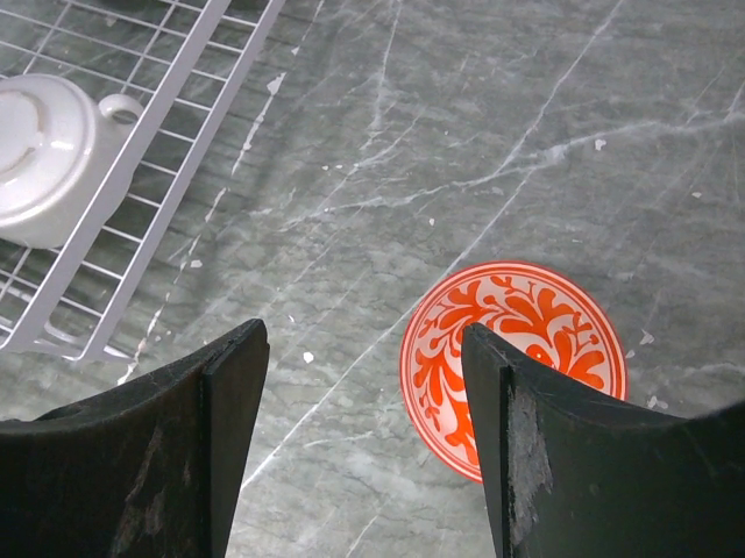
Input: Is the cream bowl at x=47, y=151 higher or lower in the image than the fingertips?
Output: Higher.
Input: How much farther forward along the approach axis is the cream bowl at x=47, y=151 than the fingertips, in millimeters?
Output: 141 mm.
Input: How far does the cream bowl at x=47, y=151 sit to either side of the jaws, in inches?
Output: Left 7.6 in.
